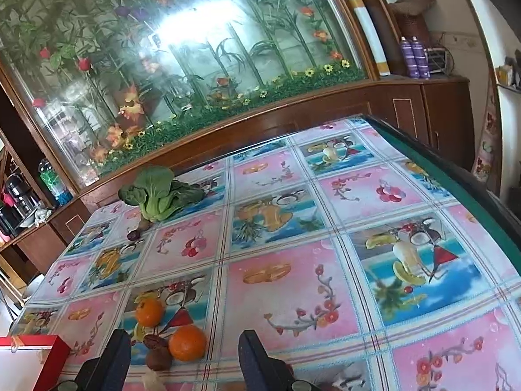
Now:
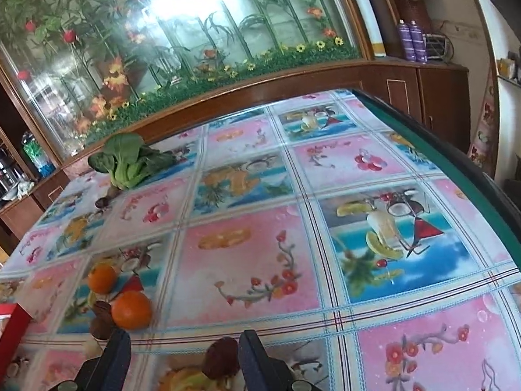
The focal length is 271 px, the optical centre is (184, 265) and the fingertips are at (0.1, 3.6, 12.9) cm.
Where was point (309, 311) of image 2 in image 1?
[350, 336]
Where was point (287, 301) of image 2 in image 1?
[330, 328]
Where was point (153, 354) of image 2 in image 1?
[211, 382]
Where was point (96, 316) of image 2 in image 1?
[149, 349]
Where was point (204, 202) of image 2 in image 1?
[241, 237]
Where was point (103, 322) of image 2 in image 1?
[159, 355]
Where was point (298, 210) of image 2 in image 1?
[331, 244]
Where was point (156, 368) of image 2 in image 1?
out of view
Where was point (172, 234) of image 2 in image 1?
[214, 269]
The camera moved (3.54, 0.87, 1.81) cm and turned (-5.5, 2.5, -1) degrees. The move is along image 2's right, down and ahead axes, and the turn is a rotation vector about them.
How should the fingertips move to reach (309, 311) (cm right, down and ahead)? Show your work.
In image 1: (350, 336)
Lens distortion: too large to triangulate
Depth by eye ~ 16.6 cm
Right of the camera ~ 8.4 cm
Down from the camera ~ 3.1 cm
Offset = (right, down, depth) - fingertips = (8.4, 3.1, 16.6) - (0.1, 3.6, 12.9) = (8.3, -0.5, 3.7) cm
If I closed now, would that point be between the fingertips? no
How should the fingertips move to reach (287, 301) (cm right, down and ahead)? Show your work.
In image 1: (330, 328)
Lens distortion: too large to triangulate
Depth by eye ~ 18.0 cm
Right of the camera ~ 7.2 cm
Down from the camera ~ 2.5 cm
Offset = (right, down, depth) - fingertips = (7.2, 2.5, 18.0) - (0.1, 3.6, 12.9) = (7.1, -1.1, 5.1) cm
If I closed now, would that point be between the fingertips? no
